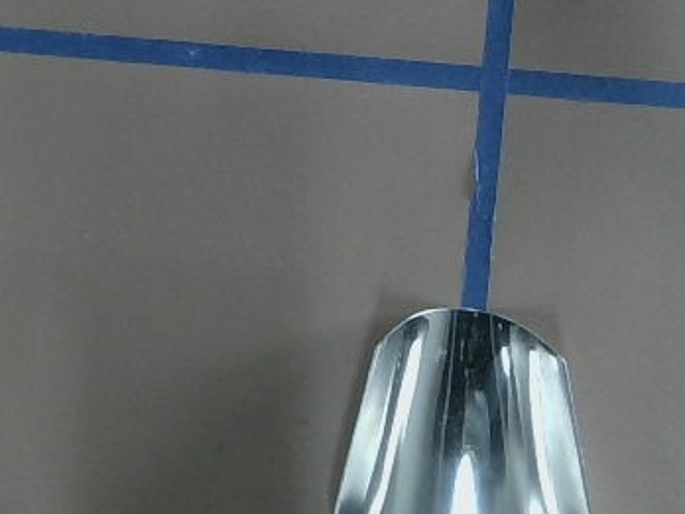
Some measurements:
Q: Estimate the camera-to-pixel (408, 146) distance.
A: 13.8 in
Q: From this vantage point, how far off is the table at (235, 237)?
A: 14.0 in
